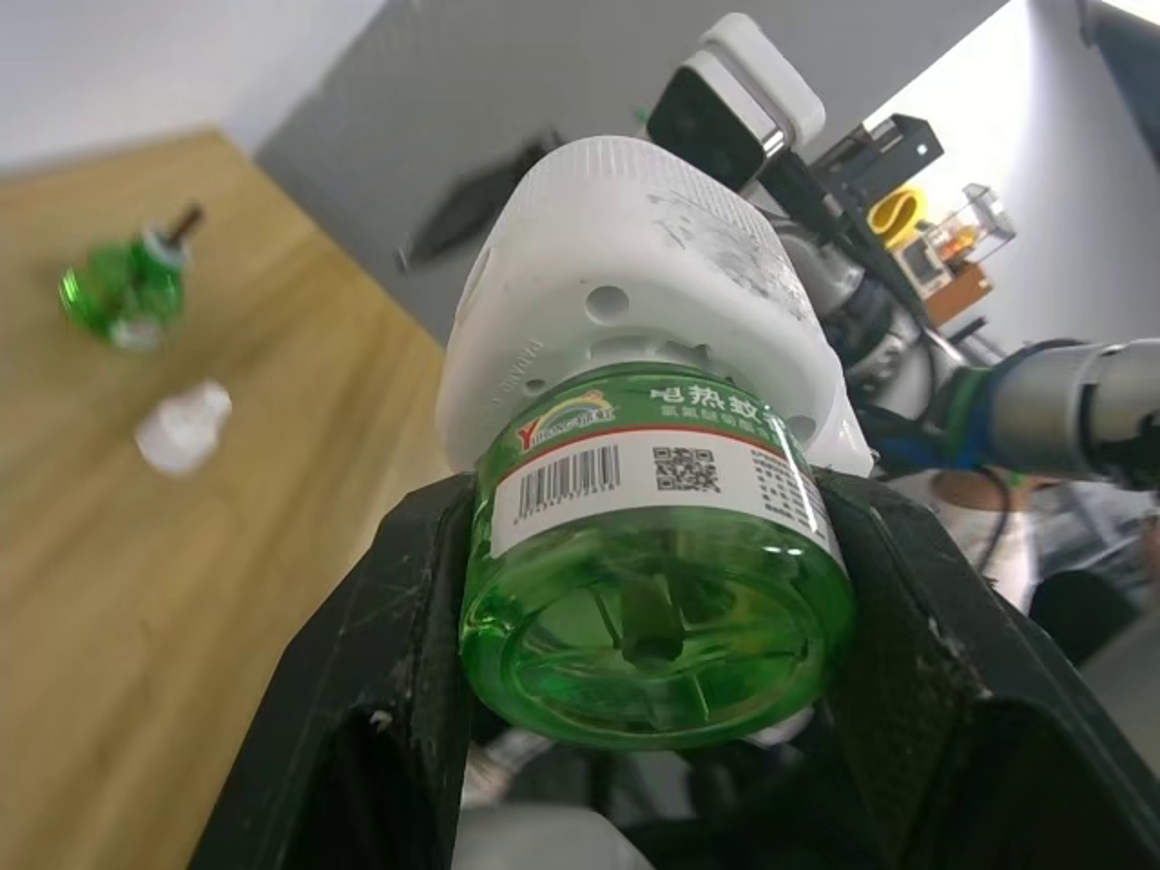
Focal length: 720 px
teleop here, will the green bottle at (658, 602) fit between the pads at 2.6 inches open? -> Yep.
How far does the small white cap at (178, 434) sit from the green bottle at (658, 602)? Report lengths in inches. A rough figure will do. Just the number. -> 13
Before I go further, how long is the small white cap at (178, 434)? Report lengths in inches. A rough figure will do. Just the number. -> 2
